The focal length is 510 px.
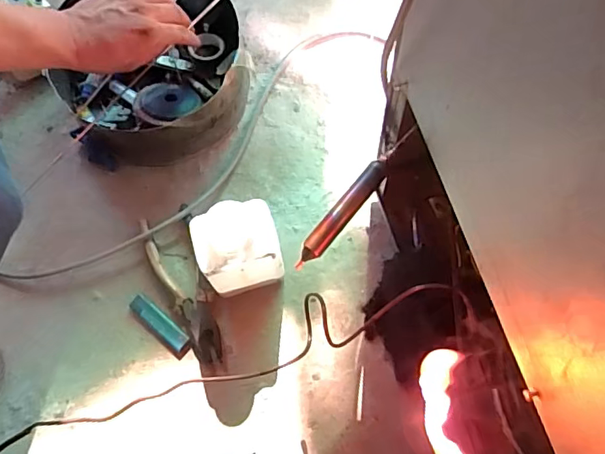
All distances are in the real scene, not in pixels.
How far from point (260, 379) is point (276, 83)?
39.7cm

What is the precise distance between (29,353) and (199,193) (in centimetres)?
27.3

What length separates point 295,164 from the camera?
66.0cm

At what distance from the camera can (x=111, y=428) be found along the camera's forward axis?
1.847 feet

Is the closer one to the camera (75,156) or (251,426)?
(251,426)

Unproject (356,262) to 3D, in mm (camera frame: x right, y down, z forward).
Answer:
(66, 43, 612)

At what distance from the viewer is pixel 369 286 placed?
59.7 centimetres

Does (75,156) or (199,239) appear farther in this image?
(75,156)

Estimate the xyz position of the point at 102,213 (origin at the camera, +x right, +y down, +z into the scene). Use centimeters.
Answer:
(-25.7, -1.7, 65.1)

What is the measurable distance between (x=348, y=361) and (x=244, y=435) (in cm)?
13.7

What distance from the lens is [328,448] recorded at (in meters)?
0.541

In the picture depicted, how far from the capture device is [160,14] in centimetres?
56.0

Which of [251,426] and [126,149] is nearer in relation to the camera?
[251,426]

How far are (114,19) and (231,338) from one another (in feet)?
1.206

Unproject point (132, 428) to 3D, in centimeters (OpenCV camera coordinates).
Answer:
(-18.8, 22.3, 56.3)

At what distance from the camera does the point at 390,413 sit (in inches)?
21.50

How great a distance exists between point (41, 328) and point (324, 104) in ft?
1.497

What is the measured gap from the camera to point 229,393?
1.832 feet

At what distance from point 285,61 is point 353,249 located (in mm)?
294

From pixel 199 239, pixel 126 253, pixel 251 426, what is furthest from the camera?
pixel 126 253

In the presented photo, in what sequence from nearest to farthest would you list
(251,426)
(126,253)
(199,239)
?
(199,239) < (251,426) < (126,253)

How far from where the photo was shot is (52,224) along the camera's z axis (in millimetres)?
645

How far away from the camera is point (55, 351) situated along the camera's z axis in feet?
1.950
